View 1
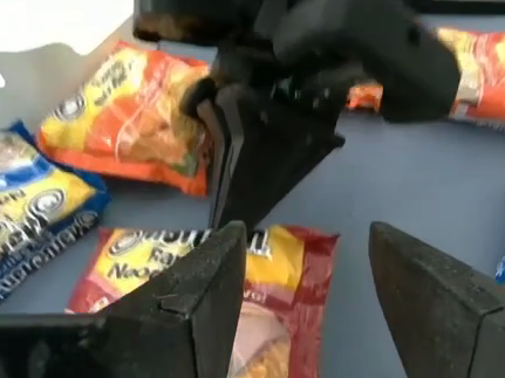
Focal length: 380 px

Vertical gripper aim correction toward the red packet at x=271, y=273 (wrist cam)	down
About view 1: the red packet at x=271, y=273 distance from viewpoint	0.17 m
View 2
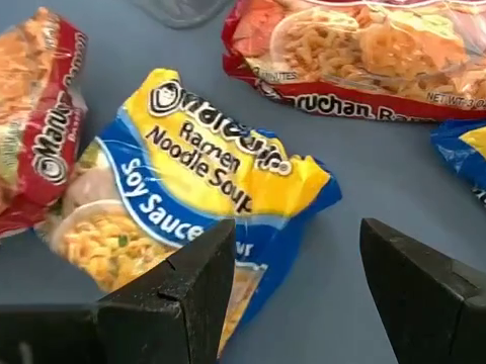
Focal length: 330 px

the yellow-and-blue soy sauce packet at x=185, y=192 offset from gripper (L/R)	0.05 m to the left
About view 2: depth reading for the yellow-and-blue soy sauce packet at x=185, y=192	0.14 m
